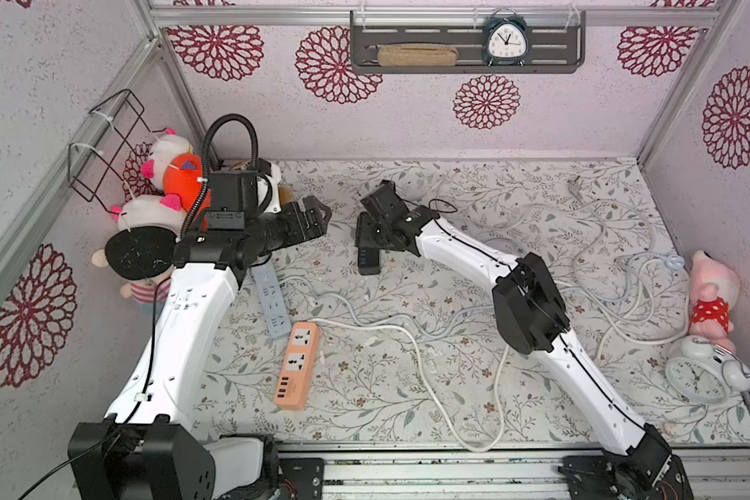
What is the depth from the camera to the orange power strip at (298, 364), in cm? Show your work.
True size ≈ 15.7 cm
Edge pixels: (288, 406), (307, 321)
Size in the image = √((307 − 288)² + (406 − 321)²) = 87 px
Focal length ≈ 450 px
Depth = focal length × true size / size in the image = 450 × 15.7 / 87 = 81.2 cm
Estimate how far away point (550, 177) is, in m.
1.212
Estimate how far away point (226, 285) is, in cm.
52.1
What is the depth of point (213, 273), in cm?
51.5
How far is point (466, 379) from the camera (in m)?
0.871
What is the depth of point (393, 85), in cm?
111.1
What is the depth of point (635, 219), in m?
1.118
